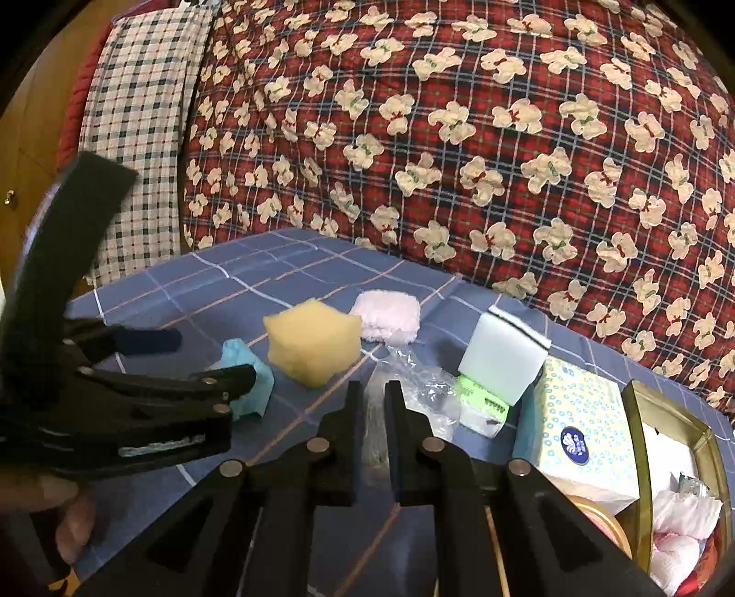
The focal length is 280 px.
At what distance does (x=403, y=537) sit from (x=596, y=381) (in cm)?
19.5

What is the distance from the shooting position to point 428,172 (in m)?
0.400

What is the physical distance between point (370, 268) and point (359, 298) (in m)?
0.166

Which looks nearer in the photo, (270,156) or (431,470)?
(431,470)

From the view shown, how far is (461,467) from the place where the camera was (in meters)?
0.067

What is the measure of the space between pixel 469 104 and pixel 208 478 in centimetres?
48.1

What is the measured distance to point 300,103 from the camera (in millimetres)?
434

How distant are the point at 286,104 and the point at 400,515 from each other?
66.1 cm

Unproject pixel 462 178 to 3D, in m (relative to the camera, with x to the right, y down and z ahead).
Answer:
(0.140, -0.209, 0.377)

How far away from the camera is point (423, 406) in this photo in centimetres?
14.0

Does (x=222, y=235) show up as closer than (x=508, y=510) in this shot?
No

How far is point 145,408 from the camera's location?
0.225ft

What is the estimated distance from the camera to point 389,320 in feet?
0.866

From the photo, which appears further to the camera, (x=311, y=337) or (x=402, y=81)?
(x=402, y=81)

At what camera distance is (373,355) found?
258 millimetres

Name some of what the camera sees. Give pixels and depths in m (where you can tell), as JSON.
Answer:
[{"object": "tissue box", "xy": [584, 423], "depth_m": 0.140}, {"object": "round tin lid", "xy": [597, 524]}, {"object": "yellow sponge", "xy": [313, 340], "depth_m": 0.206}, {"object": "clear plastic bag", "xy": [414, 391]}, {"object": "red floral quilt", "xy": [460, 138], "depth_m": 0.344}, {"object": "gold tin", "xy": [675, 482]}]

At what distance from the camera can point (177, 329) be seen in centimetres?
23.7

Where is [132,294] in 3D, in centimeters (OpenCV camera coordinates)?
(-30.7, -2.9, 26.6)
